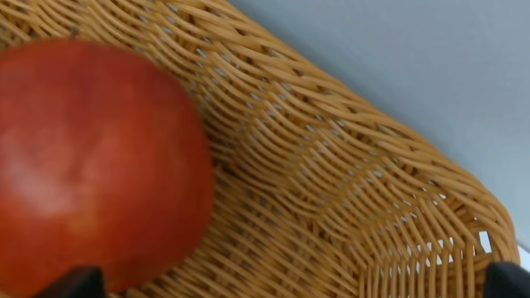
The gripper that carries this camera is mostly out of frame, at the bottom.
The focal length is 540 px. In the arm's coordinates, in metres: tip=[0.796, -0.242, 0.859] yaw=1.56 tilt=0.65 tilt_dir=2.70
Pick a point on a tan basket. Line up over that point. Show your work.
Tan basket: pixel (343, 254)
Spot straight below the gripper: (212, 278)
Gap right in the picture: about 0.056 m
Gap up in the picture: about 0.009 m
Picture right, in the arm's axes = (cos(yaw), sin(yaw)) = (cos(1.56), sin(1.56)) = (0.011, 1.000)
Picture up, in the arm's axes = (-sin(yaw), cos(yaw)) = (-1.000, 0.011)
Move = gap right * picture right + gap up * picture up = 0.056 * (0.011, 1.000) + 0.009 * (-1.000, 0.011) = (-0.008, 0.056) m
Goal = tip + move = (0.796, -0.242) + (-0.008, 0.056) = (0.788, -0.186) m
Length of the move = sqrt((-0.008)^2 + 0.056^2) = 0.057 m
Lined up already (within 0.02 m)? 0.057 >= 0.02, so no
